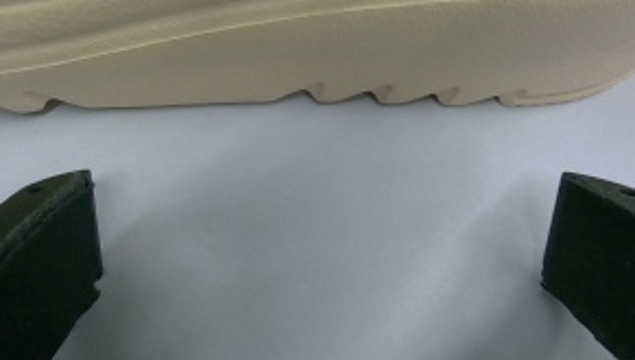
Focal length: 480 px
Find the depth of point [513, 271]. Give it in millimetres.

113 mm

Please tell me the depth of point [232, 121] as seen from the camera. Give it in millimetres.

122 mm

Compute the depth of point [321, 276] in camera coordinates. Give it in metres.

0.109 m

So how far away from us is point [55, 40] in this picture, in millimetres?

94 mm

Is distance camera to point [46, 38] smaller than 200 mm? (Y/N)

Y

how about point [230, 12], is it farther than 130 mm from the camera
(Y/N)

N

